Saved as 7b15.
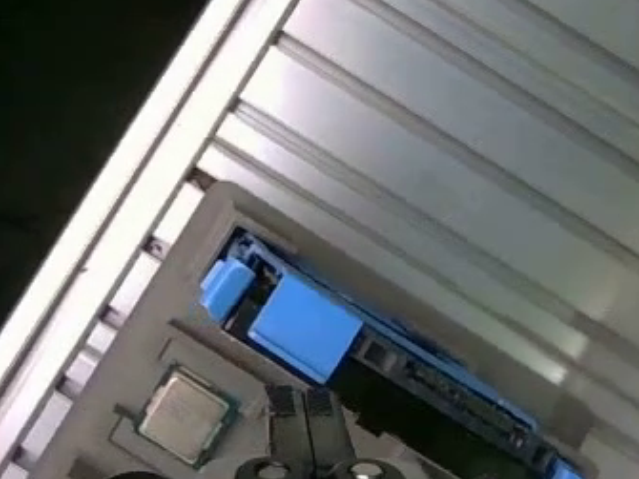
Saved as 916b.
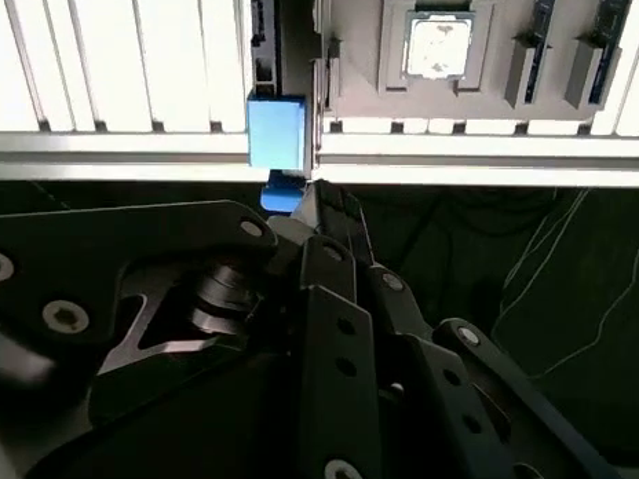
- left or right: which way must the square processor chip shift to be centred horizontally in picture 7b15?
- right
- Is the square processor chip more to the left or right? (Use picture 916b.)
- right
